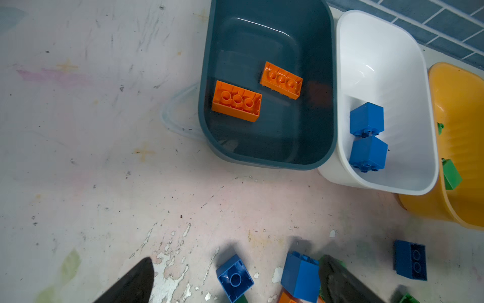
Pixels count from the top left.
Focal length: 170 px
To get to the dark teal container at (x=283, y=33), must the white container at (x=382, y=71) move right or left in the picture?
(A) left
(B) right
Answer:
A
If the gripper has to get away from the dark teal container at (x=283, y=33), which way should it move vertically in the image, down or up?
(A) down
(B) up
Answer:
A
